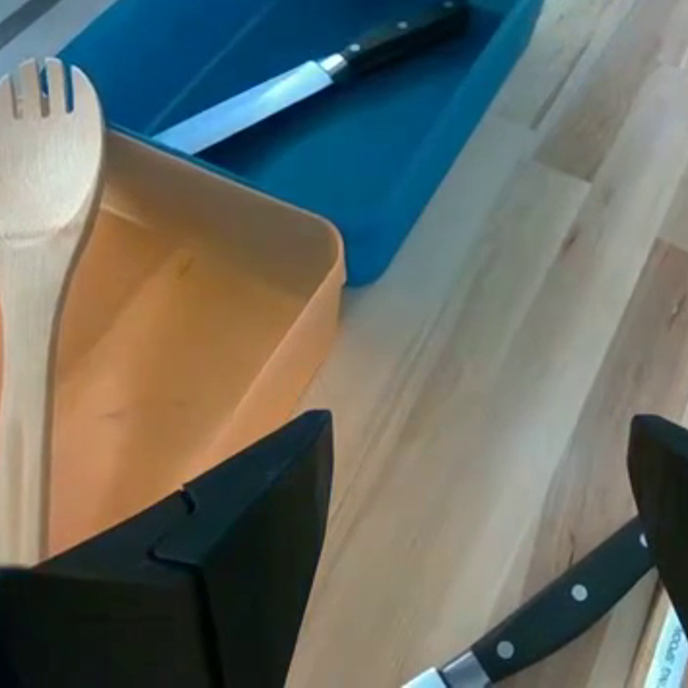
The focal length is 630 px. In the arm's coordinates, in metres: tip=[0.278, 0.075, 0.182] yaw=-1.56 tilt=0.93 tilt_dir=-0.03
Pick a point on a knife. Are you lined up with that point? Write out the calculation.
Knife: at (568, 609)
Spot straight below the gripper: (432, 627)
Gap right in the image ≈ 0.052 m
Gap up in the image ≈ 0.003 m
Image right, in the arm's axes = (cos(yaw), sin(yaw)) = (cos(-1.56), sin(-1.56)) = (0.011, -1.000)
Image up, in the arm's axes = (-sin(yaw), cos(yaw)) = (1.000, 0.011)
Move = gap right · image right + gap up · image up = 0.052 · (0.011, -1.000) + 0.003 · (1.000, 0.011) = (0.004, -0.052) m
New position = tip + move = (0.278, 0.075) + (0.004, -0.052) = (0.282, 0.023) m
Length of the move = √(0.004² + (-0.052)²) = 0.052 m
Lined up (within 0.02 m)? 0.052 ≥ 0.02, so no
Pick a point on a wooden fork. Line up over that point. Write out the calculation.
Wooden fork: at (35, 243)
Spot straight below the gripper: (432, 627)
Gap right in the image ≈ -0.168 m
Gap up in the image ≈ 0.136 m
Image right, in the arm's axes = (cos(yaw), sin(yaw)) = (cos(-1.56), sin(-1.56)) = (0.011, -1.000)
Image up, in the arm's axes = (-sin(yaw), cos(yaw)) = (1.000, 0.011)
Move = gap right · image right + gap up · image up = -0.168 · (0.011, -1.000) + 0.136 · (1.000, 0.011) = (0.134, 0.169) m
New position = tip + move = (0.278, 0.075) + (0.134, 0.169) = (0.412, 0.244) m
Length of the move = √(0.134² + 0.169²) = 0.216 m
Lined up to begin with (within 0.02 m)? 0.216 ≥ 0.02, so no
